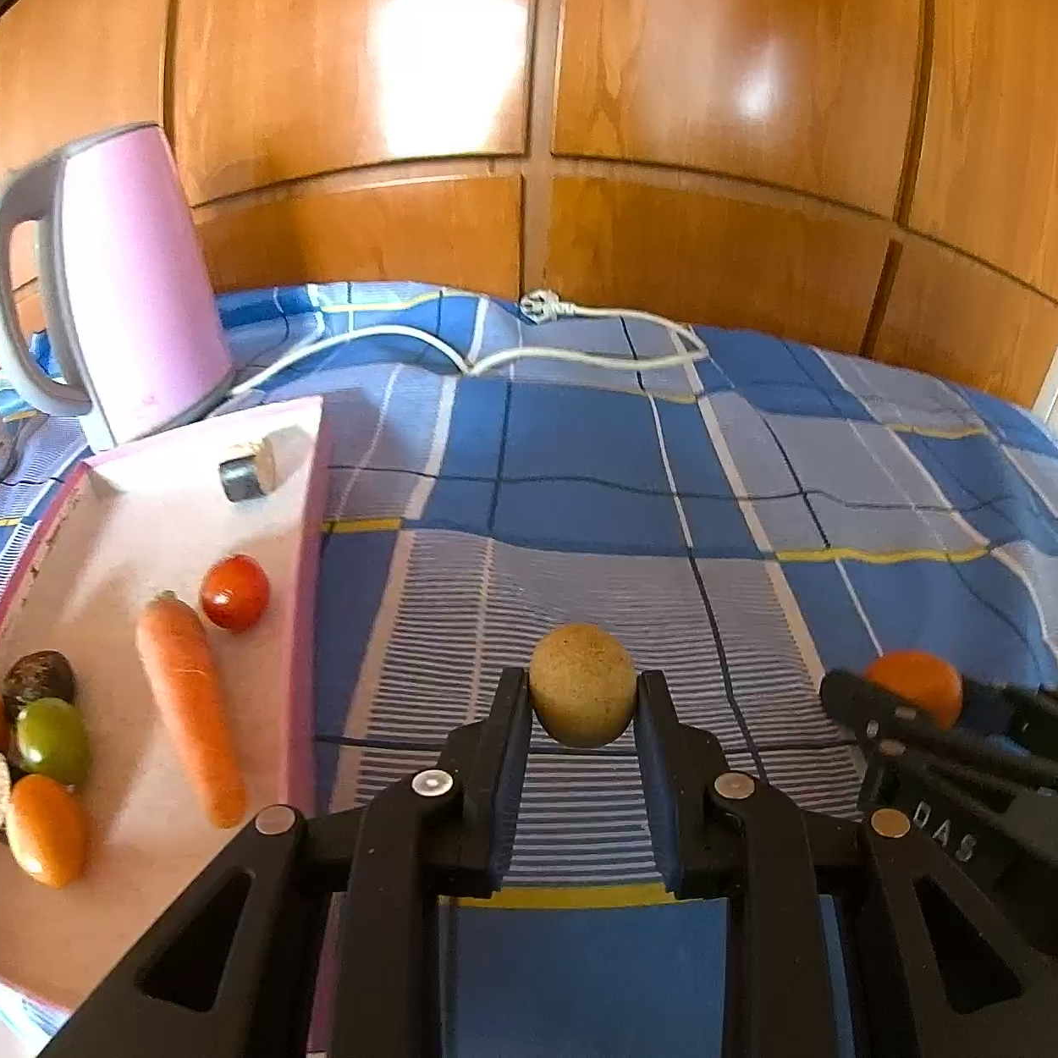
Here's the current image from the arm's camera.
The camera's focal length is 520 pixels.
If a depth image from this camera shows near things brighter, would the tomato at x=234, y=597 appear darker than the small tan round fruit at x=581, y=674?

yes

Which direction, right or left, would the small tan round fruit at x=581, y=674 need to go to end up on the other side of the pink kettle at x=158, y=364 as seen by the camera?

left

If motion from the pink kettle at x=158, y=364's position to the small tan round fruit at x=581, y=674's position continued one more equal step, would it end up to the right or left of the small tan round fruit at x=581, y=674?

right

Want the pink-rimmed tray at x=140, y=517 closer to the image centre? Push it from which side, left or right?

left

